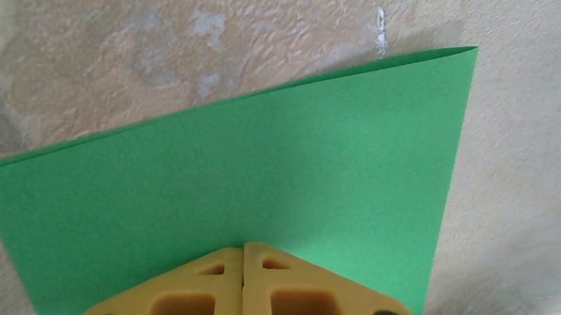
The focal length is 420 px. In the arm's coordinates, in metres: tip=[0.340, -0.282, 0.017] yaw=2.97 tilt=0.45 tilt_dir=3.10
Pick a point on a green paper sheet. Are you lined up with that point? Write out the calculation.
Green paper sheet: pixel (328, 168)
Spot straight below the gripper: (240, 263)
Gap right in the picture ≈ 0.020 m
Gap up in the picture ≈ 0.021 m
Picture right, in the arm's axes = (cos(yaw), sin(yaw)) = (cos(2.97), sin(2.97)) = (-0.985, 0.171)
Picture up, in the arm's axes = (-sin(yaw), cos(yaw)) = (-0.171, -0.985)
Move = gap right × picture right + gap up × picture up = 0.020 × (-0.985, 0.171) + 0.021 × (-0.171, -0.985) = (-0.023, -0.017) m
New position = tip + move = (0.340, -0.282) + (-0.023, -0.017) = (0.317, -0.299) m
Length of the move = √((-0.023)² + (-0.017)²) = 0.029 m
Lined up (within 0.02 m)? 0.029 ≥ 0.02, so no
